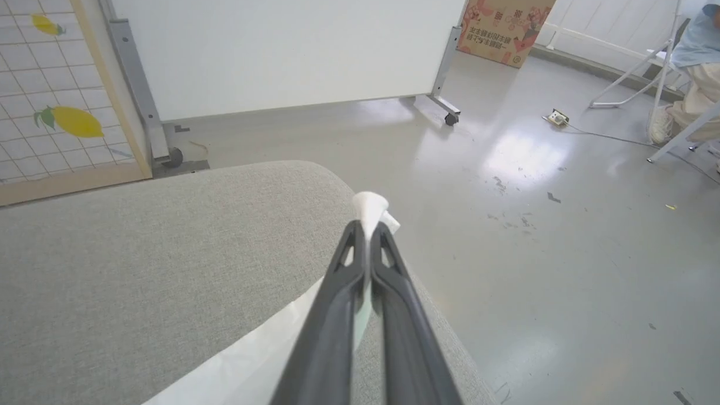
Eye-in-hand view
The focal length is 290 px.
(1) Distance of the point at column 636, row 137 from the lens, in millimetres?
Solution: Approx. 1636 millimetres
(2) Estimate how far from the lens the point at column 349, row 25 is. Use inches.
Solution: Approx. 38.7 inches
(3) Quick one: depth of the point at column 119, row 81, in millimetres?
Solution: Approx. 682 millimetres
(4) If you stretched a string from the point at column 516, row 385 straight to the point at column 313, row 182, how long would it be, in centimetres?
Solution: Approx. 61.4 centimetres
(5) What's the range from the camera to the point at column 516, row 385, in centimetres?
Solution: Approx. 61.1 centimetres
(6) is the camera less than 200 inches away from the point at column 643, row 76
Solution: Yes
